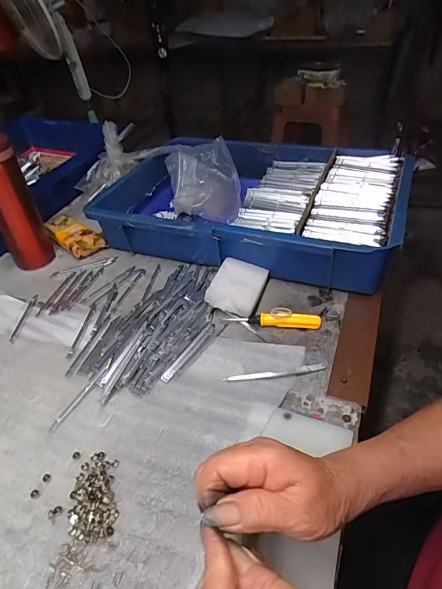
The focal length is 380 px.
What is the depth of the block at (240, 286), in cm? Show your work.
Opposite edges: (246, 262), (225, 312)
Physical size ≈ 7.0 cm
Size in the image = √((246 - 225)² + (312 - 262)²) = 54 px
Depth = focal length × physical size / size in the image = 380 × 7.0 / 54 = 49.3 cm
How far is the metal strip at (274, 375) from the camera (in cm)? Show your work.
Opposite edges: (224, 381), (325, 366)
Physical size ≈ 10.8 cm
Size in the image = √((325 - 224)² + (381 - 366)²) = 102 px
Depth = focal length × physical size / size in the image = 380 × 10.8 / 102 = 40.2 cm
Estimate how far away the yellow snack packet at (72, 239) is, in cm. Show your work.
Opposite edges: (47, 221), (97, 251)
Physical size ≈ 9.4 cm
Size in the image = √((97 - 47)² + (251 - 221)²) = 58 px
Depth = focal length × physical size / size in the image = 380 × 9.4 / 58 = 61.6 cm
